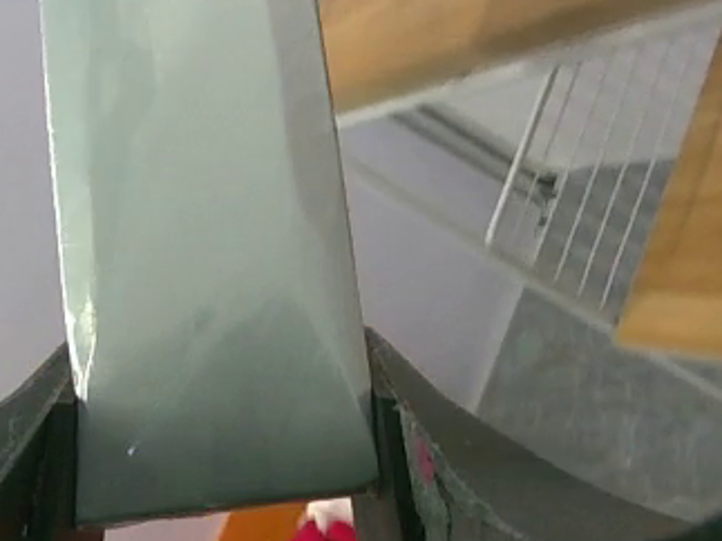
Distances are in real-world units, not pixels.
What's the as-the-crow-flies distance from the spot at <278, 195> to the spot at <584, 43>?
Roughly 8.3 cm
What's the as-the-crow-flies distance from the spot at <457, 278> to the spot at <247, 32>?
Roughly 79.3 cm
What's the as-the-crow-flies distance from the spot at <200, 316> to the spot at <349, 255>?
Roughly 2.1 cm
